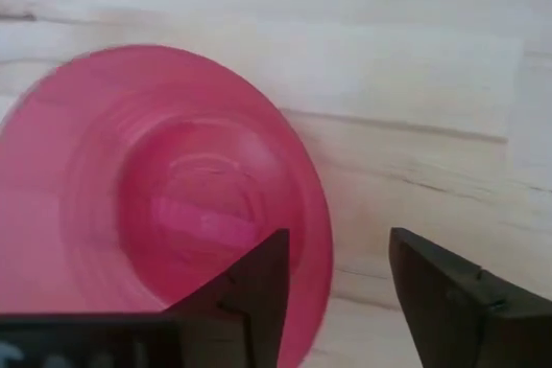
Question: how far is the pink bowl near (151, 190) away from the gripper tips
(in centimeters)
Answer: Roughly 8.9 centimetres.

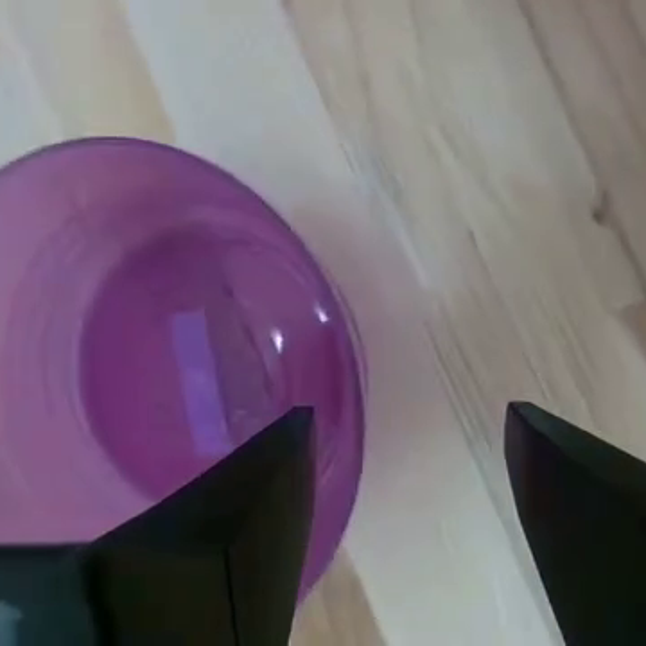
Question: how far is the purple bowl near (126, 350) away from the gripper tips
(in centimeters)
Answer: Roughly 10.2 centimetres.

